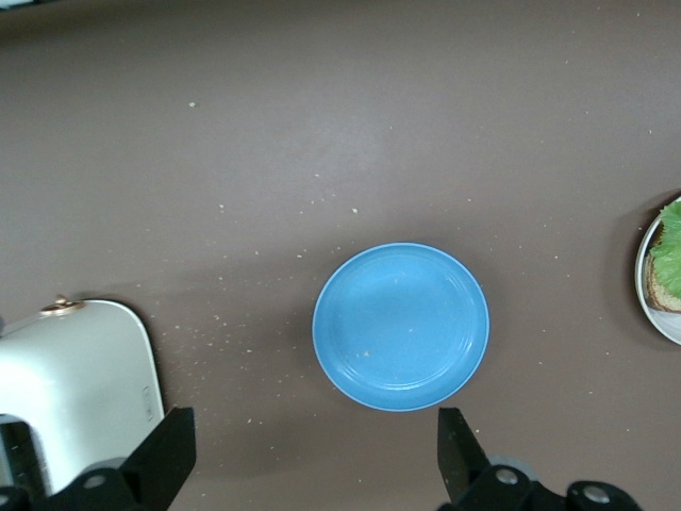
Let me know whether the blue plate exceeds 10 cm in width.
yes
